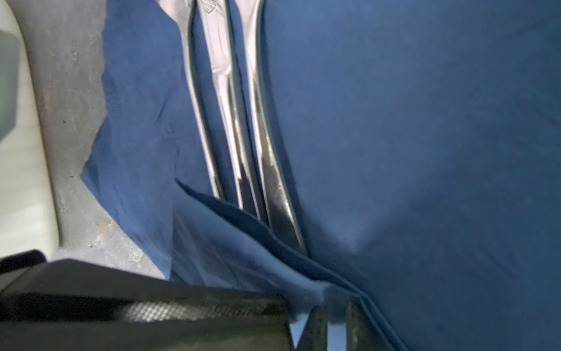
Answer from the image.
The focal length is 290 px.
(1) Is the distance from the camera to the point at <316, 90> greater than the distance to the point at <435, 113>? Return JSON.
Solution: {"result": true}
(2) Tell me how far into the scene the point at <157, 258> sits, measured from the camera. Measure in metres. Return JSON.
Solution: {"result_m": 0.18}
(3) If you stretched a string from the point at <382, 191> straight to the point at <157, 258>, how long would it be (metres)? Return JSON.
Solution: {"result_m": 0.15}
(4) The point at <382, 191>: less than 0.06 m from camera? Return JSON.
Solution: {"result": false}
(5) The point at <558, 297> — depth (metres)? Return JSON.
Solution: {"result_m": 0.06}
